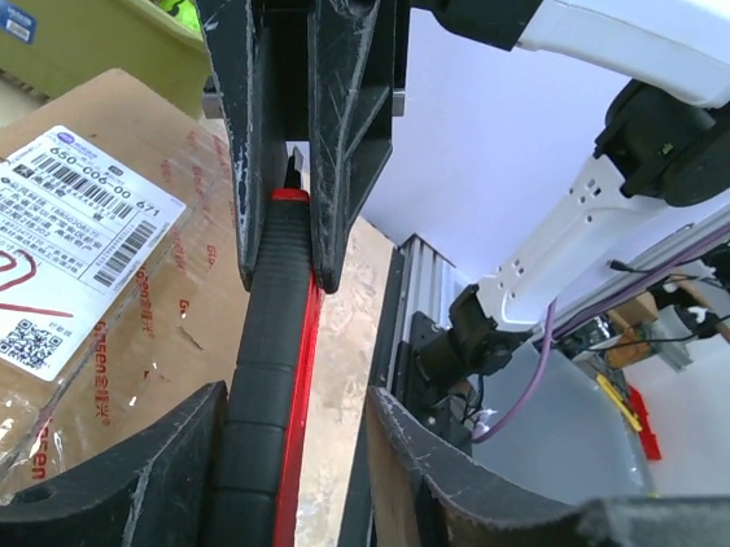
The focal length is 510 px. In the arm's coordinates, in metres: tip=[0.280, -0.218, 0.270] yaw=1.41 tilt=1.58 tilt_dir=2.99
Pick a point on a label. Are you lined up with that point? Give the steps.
Label: at (20, 261)
Going straight down, the gripper lands at: (295, 394)
Error right in the picture: about -0.088 m
Error up in the picture: about 0.069 m
Picture right, in the arm's axes = (cos(yaw), sin(yaw)) = (cos(1.41), sin(1.41)) = (0.160, 0.987)
Picture up, in the arm's axes = (-sin(yaw), cos(yaw)) = (-0.987, 0.160)
Move = error right * picture right + error up * picture up = -0.088 * (0.160, 0.987) + 0.069 * (-0.987, 0.160) = (-0.082, -0.076) m
Goal = tip + move = (0.280, -0.218) + (-0.082, -0.076) = (0.198, -0.294) m
Distance to move = sqrt((-0.082)^2 + (-0.076)^2) = 0.112 m
Lined up (within 0.02 m)? 0.112 >= 0.02, so no
